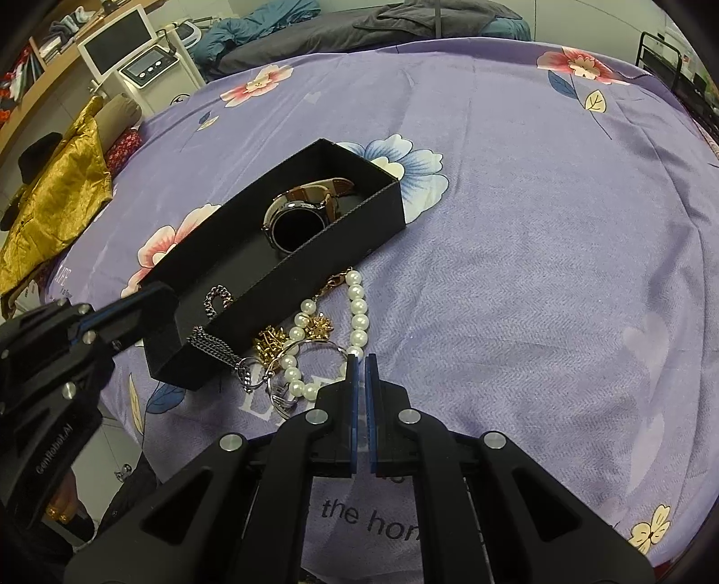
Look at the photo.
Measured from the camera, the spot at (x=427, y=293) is 15.4 cm away.
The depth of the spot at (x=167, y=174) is 33.7 cm.
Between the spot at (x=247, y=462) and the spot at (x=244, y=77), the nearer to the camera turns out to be the spot at (x=247, y=462).
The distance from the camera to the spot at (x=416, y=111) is 25.4 cm.
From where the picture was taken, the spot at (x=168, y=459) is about 14.4 cm away.
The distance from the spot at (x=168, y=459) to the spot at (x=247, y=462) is 16.2 cm.
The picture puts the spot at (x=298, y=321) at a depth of 16.8 cm.
